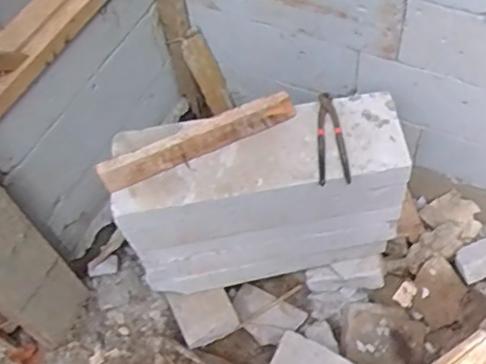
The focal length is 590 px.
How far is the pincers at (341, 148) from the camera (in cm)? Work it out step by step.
Opposite edges: (319, 94), (325, 183)
Actual span ≈ 18.2 cm
Span in the image = sqrt((325 - 319)^2 + (183 - 94)^2) = 89 px
Depth = focal length * actual span / span in the image = 590 * 18.2 / 89 = 120.7 cm
